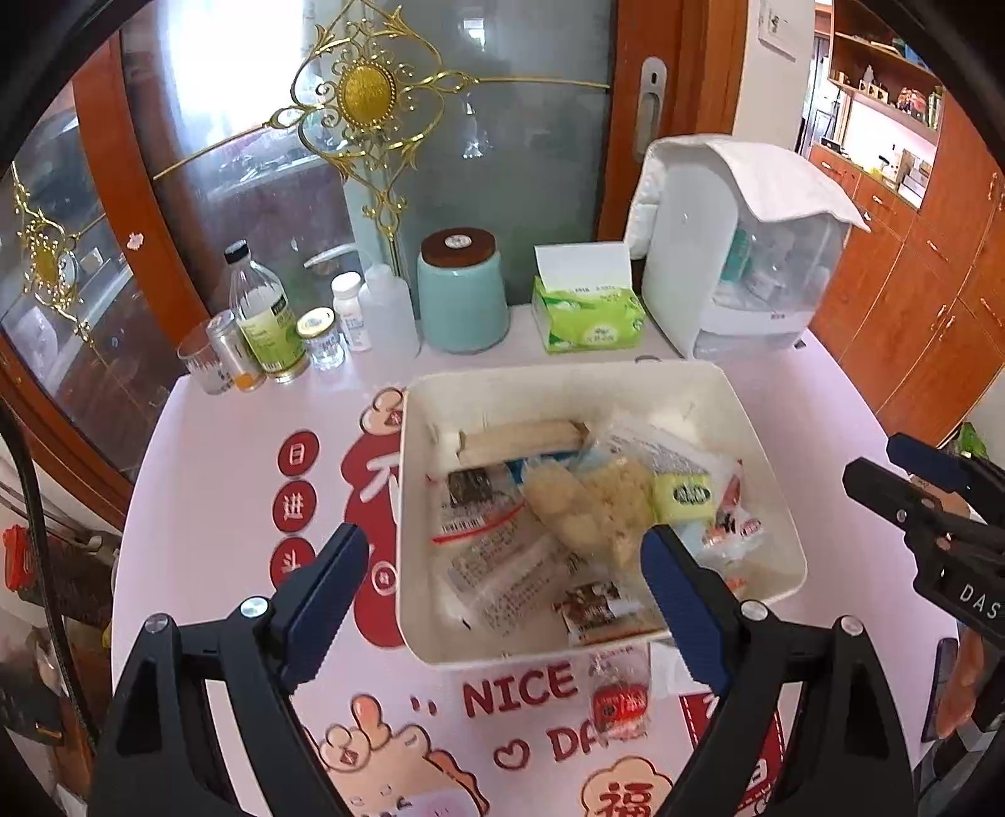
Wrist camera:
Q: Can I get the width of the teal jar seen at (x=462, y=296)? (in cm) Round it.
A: 10 cm, roughly.
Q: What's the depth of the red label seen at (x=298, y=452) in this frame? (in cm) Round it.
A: It's about 40 cm away.
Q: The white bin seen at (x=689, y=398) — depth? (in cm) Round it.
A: It's roughly 39 cm from the lens.
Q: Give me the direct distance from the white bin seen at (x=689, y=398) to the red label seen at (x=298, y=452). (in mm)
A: approx 444 mm
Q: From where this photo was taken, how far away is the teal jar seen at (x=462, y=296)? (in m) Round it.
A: It's about 0.42 m away.
